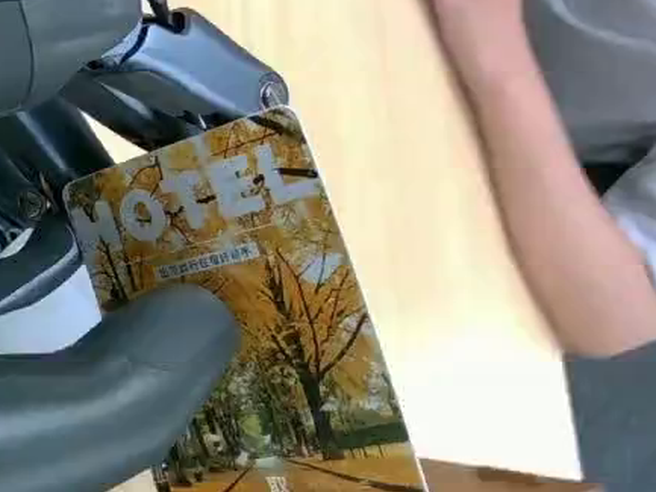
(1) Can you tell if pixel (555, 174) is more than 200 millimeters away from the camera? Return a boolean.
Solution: True
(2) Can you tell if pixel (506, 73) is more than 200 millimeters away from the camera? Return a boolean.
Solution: True
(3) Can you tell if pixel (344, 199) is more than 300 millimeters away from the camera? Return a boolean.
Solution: True
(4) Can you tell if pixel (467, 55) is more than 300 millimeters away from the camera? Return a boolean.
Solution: True
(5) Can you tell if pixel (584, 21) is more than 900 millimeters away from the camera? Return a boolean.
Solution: False
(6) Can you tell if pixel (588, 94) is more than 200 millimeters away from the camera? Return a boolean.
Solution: True
